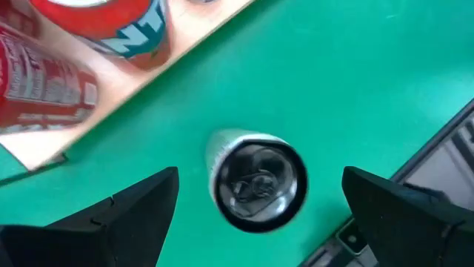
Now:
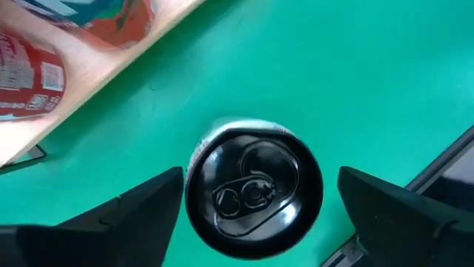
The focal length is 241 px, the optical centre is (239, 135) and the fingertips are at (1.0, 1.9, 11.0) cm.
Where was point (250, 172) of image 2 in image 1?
[258, 170]
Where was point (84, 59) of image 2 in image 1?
[112, 78]
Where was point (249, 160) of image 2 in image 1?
[258, 162]
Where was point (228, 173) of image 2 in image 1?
[243, 170]
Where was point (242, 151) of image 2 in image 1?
[253, 155]
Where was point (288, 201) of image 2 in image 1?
[282, 193]
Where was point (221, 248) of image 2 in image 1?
[235, 224]
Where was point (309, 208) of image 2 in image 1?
[296, 201]
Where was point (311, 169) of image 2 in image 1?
[299, 167]
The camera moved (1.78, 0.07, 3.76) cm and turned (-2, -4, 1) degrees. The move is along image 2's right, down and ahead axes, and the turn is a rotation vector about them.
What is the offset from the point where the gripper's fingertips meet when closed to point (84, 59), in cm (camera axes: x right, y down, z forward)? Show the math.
Match in image 1: (112, 78)
Lens distortion: small
Without the rotation = (112, 78) rotated by (2, 4, -1) degrees = (131, 73)
Shift in x = 131 - 84 = 47 px
Pixels from centre = 131 - 239 = -108 px
Depth = (focal length * move right - pixels from centre * move ahead) / shift = (241 * 1.78 - (-108) * 3.76) / 47 = (428.98 - (-406.08)) / 47 = 835.06 / 47 = 17.8 cm
Right of the camera: about -11.6 cm
Down from the camera: about -5.7 cm
From the fingertips = (right, down, depth) - fingertips = (-11.6, -5.7, 17.8) - (1.0, 1.9, 11.0) = (-12.6, -7.6, 6.8) cm
If I closed now, would that point be between the fingertips? no
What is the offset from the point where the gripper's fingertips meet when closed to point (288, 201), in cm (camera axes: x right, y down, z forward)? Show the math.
Match in image 1: (282, 193)
Lens distortion: small
Without the rotation = (282, 193) rotated by (2, 4, -1) degrees = (300, 184)
Shift in y = 184 - 201 = -17 px
Pixels from centre = 184 - 135 = 49 px
Depth = (focal length * move down - pixels from centre * move ahead) / shift = (241 * 0.07 - 49 * 3.76) / (-17) = (16.87 - 184.24) / (-17) = -167.37 / (-17) = 9.8 cm
Right of the camera = (x - centre x) * depth / focal length = (288 - 239) * 9.8 / 241 = 2.0 cm
Down from the camera = (y - centre y) * depth / focal length = (201 - 135) * 9.8 / 241 = 2.7 cm
From the fingertips = (right, down, depth) - fingertips = (2.0, 2.7, 9.8) - (1.0, 1.9, 11.0) = (1.0, 0.8, -1.2) cm
If I closed now, would that point be between the fingertips? yes
